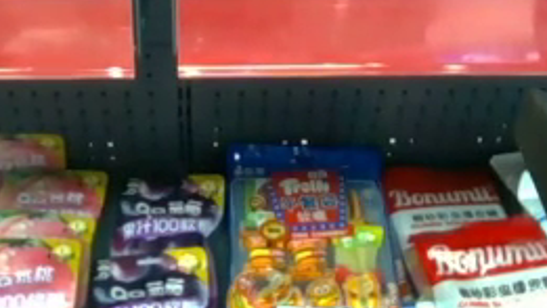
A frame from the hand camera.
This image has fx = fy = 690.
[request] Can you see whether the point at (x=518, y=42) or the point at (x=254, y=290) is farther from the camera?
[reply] point at (x=254, y=290)
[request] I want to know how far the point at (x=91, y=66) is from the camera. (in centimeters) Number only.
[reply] 28.0
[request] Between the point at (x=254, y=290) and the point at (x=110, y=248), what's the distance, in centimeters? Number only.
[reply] 15.2
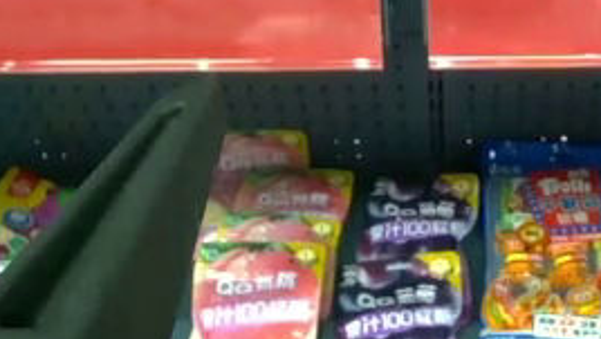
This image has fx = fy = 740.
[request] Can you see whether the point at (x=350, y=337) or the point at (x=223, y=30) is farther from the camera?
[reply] point at (x=350, y=337)
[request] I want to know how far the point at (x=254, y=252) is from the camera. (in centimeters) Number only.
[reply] 66.2
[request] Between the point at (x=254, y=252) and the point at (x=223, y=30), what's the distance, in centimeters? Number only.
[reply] 38.6
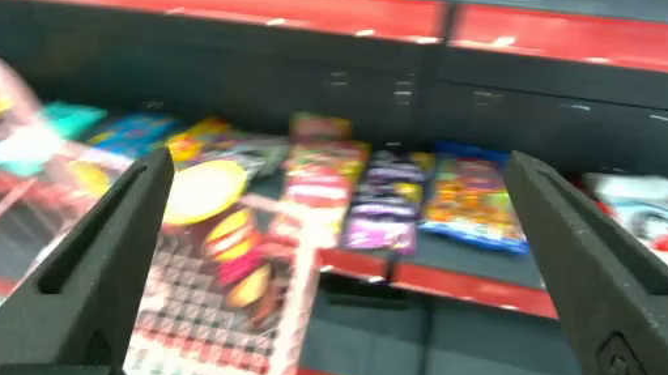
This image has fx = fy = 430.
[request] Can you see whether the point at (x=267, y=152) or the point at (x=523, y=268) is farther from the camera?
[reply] point at (x=267, y=152)
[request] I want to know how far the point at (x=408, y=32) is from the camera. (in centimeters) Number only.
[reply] 42.7
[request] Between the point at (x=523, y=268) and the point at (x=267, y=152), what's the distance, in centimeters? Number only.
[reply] 50.6
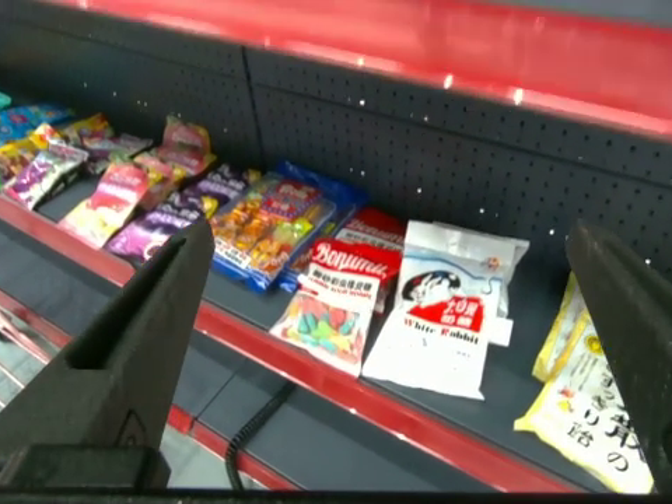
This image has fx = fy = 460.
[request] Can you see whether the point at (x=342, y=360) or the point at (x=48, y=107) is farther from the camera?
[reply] point at (x=48, y=107)
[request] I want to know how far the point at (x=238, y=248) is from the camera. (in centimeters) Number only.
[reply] 65.9
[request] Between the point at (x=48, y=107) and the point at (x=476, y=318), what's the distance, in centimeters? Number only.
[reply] 103.7
